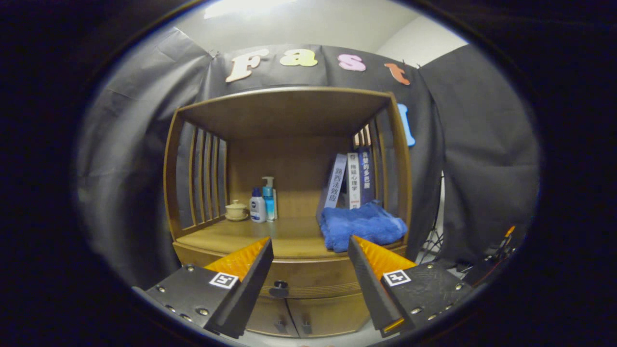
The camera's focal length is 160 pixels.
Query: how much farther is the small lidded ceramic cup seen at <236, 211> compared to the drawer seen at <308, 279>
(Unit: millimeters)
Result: 245 mm.
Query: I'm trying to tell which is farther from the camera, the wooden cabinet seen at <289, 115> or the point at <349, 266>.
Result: The wooden cabinet seen at <289, 115>.
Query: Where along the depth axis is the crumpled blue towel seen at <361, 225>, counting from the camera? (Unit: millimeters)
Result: 282 mm.
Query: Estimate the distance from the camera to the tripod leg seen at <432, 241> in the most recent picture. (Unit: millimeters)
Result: 846 mm.
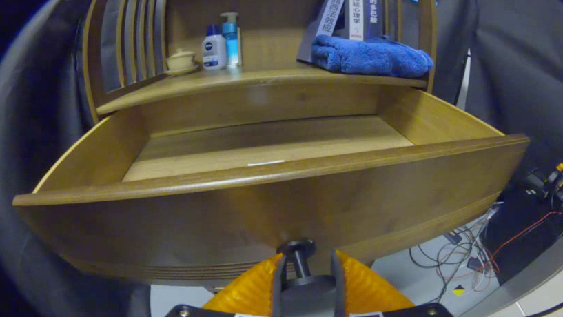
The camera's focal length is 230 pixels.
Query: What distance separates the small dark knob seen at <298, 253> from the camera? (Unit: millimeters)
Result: 132 mm.
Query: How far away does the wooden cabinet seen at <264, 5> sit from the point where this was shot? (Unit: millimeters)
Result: 481 mm.
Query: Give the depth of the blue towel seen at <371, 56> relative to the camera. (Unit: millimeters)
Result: 261 mm.
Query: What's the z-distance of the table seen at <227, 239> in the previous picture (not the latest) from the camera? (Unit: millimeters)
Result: 340 mm.
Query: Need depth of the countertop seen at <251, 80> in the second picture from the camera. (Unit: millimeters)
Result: 277 mm.
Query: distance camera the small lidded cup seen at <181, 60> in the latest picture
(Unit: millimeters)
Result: 462 mm.
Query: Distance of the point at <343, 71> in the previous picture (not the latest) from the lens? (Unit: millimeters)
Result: 760 mm.
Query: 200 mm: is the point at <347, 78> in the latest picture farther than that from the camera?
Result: Yes.
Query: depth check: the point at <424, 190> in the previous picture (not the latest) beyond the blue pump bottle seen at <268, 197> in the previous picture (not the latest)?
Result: Yes.
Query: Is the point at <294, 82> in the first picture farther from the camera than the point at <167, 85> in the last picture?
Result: Yes.
